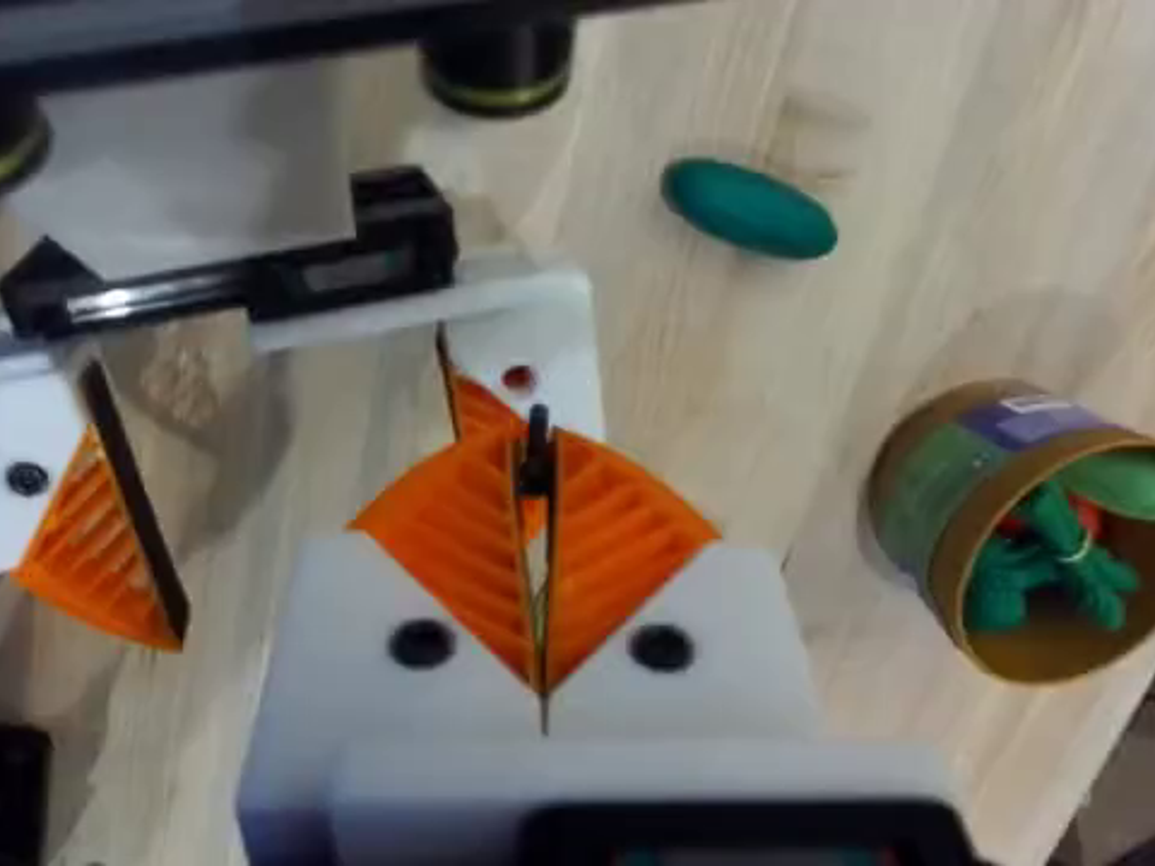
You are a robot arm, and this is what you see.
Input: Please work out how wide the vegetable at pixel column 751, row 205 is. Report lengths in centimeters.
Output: 3.4
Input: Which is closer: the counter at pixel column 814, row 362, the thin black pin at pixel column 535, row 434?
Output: thin black pin
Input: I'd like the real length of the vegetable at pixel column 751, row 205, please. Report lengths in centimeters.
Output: 8.9
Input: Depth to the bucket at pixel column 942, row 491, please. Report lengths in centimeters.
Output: 43.5
